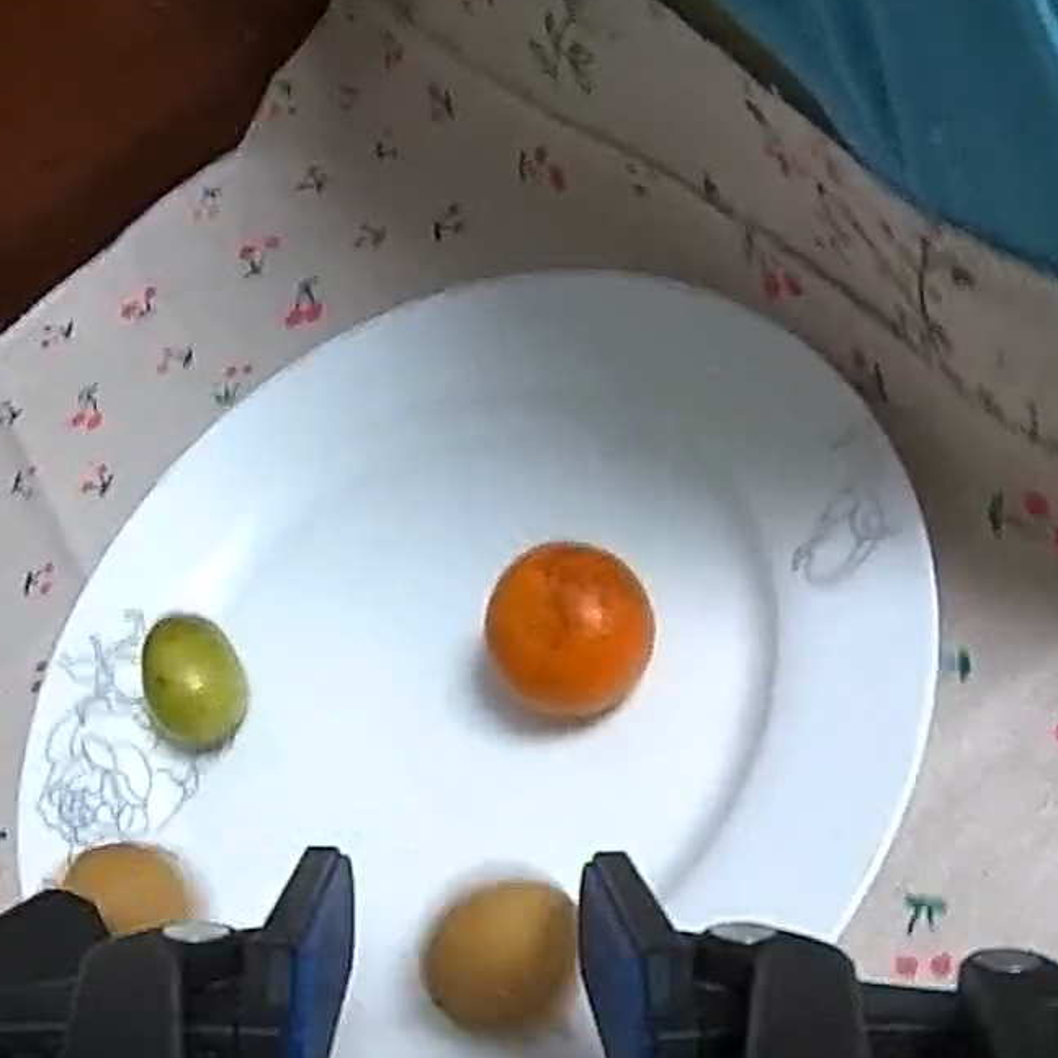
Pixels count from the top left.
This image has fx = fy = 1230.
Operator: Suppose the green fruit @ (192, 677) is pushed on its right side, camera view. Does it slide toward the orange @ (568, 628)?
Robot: no
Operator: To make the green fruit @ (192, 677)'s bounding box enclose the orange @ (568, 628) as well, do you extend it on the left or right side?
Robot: right
